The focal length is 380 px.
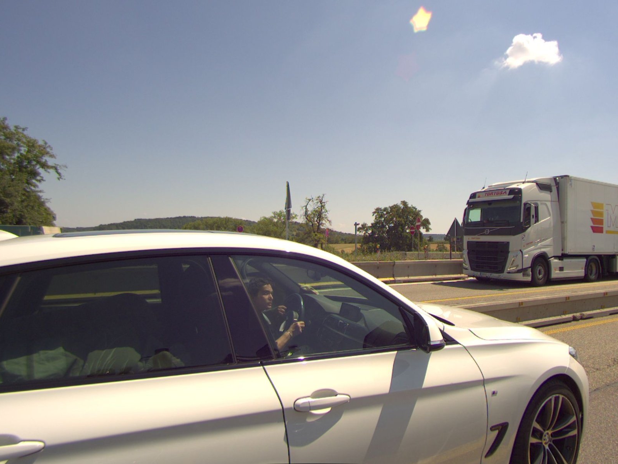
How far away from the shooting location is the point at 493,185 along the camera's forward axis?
15080 mm

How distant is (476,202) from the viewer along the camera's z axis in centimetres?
1499

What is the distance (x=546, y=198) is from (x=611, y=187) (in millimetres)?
5011

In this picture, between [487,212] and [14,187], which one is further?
[14,187]

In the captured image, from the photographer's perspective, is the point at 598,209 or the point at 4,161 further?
the point at 4,161

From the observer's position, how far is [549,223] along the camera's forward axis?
14043mm

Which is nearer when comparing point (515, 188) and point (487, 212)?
point (515, 188)

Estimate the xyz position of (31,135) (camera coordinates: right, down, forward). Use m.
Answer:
(-30.59, -10.17, 42.75)

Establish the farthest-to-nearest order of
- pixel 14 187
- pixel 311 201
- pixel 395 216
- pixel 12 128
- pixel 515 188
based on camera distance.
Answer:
pixel 395 216 > pixel 311 201 > pixel 12 128 > pixel 14 187 > pixel 515 188

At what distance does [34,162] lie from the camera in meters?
44.6

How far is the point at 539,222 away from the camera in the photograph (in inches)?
541

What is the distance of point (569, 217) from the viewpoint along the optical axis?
1468cm

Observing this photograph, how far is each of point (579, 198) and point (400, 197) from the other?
2327 inches

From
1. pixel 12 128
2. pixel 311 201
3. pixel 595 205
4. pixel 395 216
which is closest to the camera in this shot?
pixel 595 205

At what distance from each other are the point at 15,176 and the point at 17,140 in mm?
7903

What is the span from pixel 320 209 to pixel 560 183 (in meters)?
43.6

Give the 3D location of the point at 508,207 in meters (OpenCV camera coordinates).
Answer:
(8.45, -0.98, 15.95)

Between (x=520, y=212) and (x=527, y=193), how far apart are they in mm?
2272

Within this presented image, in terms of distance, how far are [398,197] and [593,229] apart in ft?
191

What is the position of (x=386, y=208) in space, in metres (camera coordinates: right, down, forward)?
(15.82, -4.55, 77.33)

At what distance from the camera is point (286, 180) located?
49.5 feet

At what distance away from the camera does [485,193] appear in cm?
1482

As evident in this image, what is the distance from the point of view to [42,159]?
44.8m
